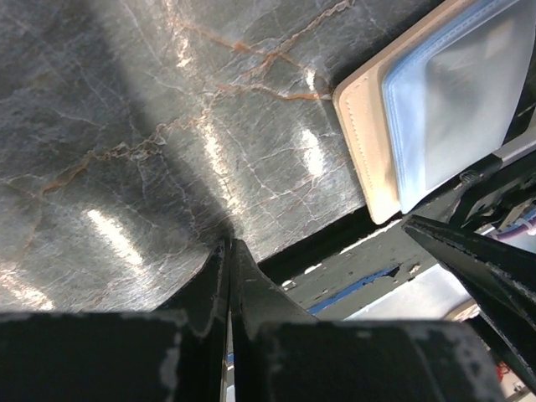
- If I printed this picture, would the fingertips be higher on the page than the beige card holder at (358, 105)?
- No.
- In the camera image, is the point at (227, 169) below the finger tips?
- No.
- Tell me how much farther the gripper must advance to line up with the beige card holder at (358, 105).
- That'd be 1.9 cm.
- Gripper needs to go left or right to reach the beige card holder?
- I'd say right.
